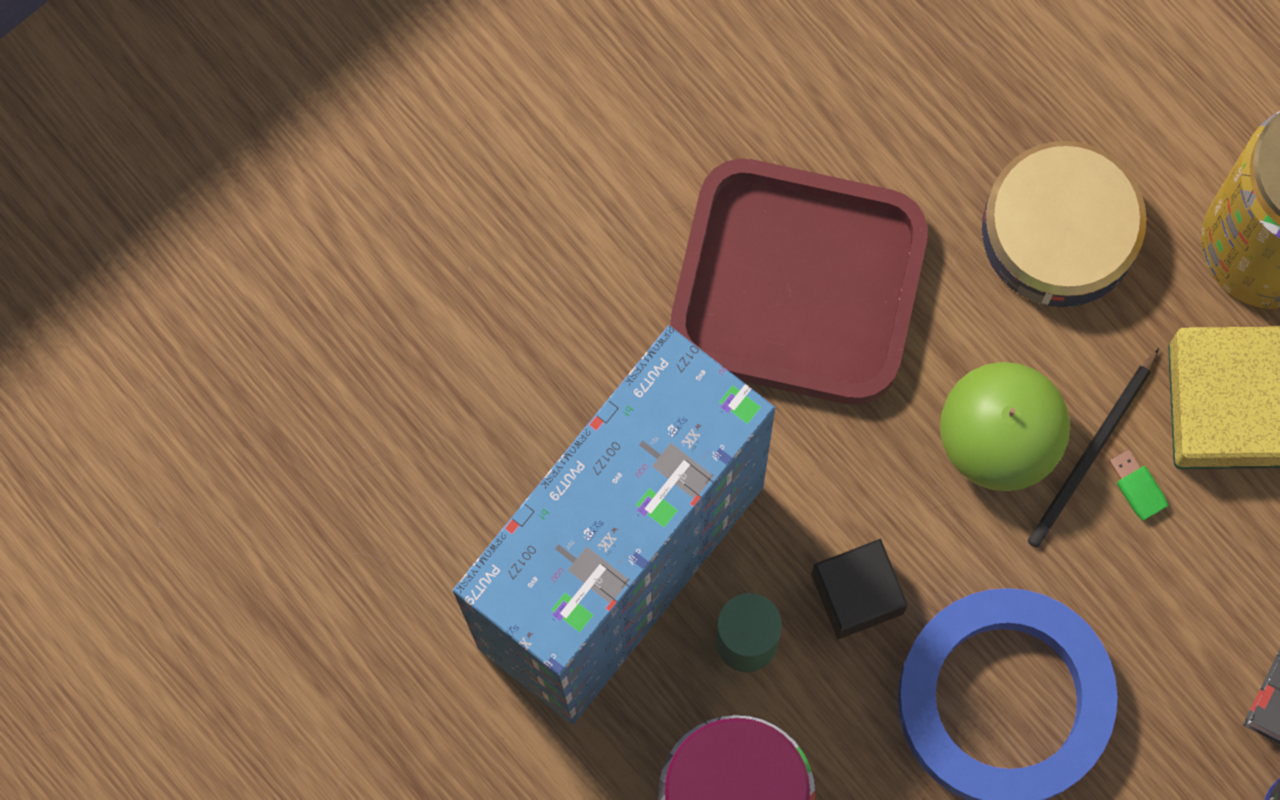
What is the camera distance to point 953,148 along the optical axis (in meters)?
1.78

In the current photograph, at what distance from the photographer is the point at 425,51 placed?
1.80 metres

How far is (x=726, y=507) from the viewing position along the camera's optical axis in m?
1.65

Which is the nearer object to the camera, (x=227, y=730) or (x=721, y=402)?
(x=721, y=402)

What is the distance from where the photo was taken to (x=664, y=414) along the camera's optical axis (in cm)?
154.1

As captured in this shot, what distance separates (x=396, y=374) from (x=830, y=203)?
0.25 metres

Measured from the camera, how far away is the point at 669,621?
5.678ft

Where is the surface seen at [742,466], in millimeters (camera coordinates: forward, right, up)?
(1589, 50, -32)

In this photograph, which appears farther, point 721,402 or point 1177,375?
point 1177,375

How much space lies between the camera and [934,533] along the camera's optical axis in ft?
5.71

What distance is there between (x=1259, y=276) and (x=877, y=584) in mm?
256

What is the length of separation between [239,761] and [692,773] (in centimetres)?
27.7

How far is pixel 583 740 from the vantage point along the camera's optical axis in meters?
1.72

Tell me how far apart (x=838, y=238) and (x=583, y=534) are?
0.31 metres

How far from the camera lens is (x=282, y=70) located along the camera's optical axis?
1796mm

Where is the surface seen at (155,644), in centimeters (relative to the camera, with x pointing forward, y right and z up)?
(173.1, -25.6, -12.9)
